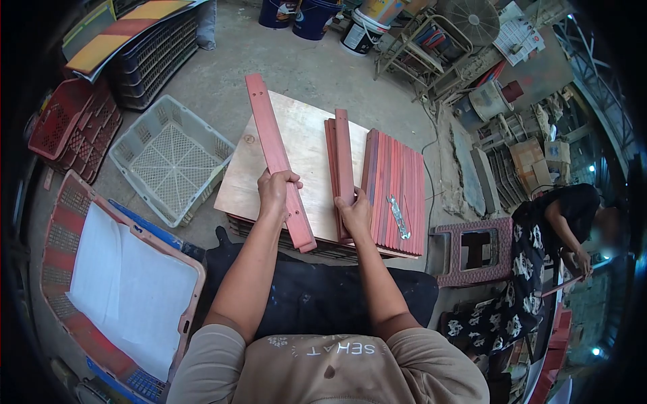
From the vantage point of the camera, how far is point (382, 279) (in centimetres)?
37.6

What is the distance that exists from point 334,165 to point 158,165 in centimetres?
74.2

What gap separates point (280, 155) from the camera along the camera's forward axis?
0.37m

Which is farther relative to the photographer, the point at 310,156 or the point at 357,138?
the point at 357,138

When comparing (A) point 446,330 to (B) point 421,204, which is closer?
(B) point 421,204

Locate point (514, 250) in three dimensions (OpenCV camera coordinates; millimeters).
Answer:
(839, 196, 622)

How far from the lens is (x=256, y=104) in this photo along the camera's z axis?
358mm

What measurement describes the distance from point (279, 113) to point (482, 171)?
170.2 cm

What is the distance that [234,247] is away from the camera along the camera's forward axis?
0.35 metres

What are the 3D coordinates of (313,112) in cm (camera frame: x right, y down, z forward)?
(-4.1, -29.9, 60.6)

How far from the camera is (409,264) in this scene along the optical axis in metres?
1.02

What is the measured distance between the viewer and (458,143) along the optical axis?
4.543 feet

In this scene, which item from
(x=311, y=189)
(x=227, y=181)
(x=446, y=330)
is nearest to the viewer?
(x=227, y=181)

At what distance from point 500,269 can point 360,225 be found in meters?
0.81

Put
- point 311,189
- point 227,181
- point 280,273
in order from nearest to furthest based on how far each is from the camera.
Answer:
point 280,273, point 227,181, point 311,189

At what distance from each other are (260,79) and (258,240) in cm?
32.8

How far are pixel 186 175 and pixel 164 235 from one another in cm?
40.4

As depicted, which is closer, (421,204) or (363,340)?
(363,340)

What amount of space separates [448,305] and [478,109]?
157.8cm

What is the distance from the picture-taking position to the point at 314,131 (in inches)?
22.85

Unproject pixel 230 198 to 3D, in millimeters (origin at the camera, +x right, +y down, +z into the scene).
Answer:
(-221, -19, 444)

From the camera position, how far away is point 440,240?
1.08 meters

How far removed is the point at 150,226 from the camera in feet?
1.25
